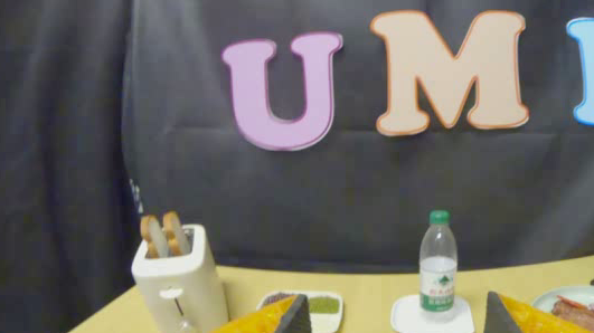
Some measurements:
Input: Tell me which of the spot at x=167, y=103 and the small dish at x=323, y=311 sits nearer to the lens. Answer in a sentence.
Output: Checking the spot at x=167, y=103 against the small dish at x=323, y=311, the one with less depth is the small dish at x=323, y=311.
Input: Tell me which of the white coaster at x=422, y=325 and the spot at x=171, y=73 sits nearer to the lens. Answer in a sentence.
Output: Checking the white coaster at x=422, y=325 against the spot at x=171, y=73, the one with less depth is the white coaster at x=422, y=325.
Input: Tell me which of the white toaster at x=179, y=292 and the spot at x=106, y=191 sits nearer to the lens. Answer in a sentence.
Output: Checking the white toaster at x=179, y=292 against the spot at x=106, y=191, the one with less depth is the white toaster at x=179, y=292.
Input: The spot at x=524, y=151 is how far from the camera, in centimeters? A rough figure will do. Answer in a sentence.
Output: The distance from the camera to the spot at x=524, y=151 is 66 cm.
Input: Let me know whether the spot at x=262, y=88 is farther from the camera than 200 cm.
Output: nope
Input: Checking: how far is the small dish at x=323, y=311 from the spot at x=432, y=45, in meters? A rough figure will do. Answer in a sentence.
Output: The distance of the small dish at x=323, y=311 from the spot at x=432, y=45 is about 0.63 m.
